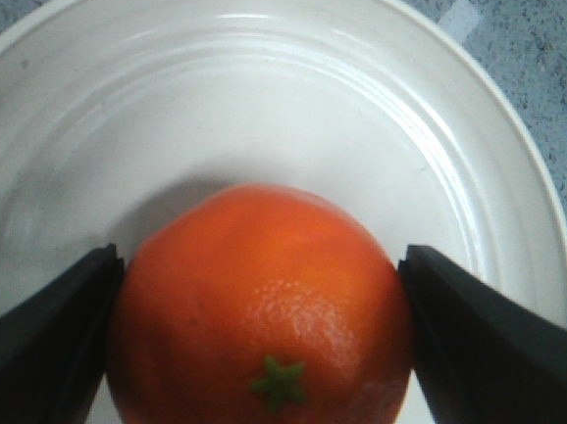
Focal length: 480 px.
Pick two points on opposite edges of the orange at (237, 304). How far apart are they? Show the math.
Real size ≈ 6.1 cm
Edge pixels: (116, 304), (407, 304)
Size in pixels = 407 − 116 = 291 px
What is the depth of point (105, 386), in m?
0.131
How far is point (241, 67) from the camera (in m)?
0.157
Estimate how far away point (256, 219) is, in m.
0.100
